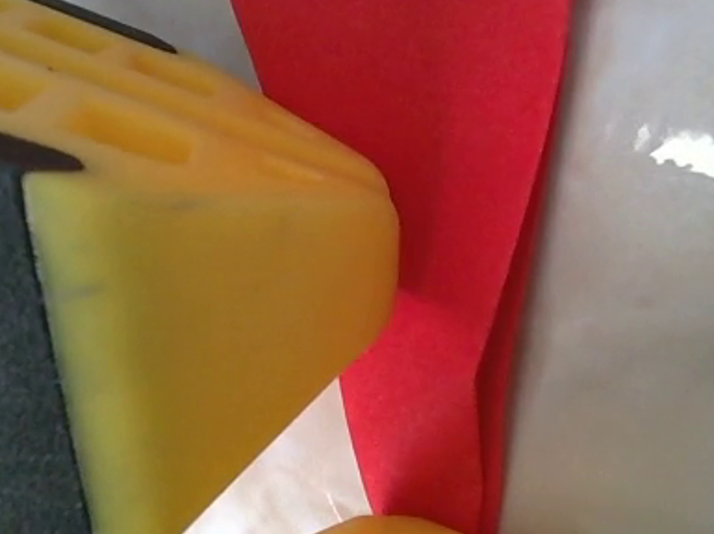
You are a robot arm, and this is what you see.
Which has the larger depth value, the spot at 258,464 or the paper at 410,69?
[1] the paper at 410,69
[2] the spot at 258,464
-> [2] the spot at 258,464
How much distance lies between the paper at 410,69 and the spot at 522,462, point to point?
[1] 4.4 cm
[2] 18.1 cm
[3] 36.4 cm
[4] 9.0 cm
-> [1] 4.4 cm
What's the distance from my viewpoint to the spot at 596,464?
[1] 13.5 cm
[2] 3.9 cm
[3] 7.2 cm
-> [3] 7.2 cm
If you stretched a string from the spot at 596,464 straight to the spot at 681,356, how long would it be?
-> 1.5 cm
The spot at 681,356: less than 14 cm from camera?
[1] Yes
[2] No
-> [1] Yes
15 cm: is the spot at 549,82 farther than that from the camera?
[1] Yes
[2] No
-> [2] No
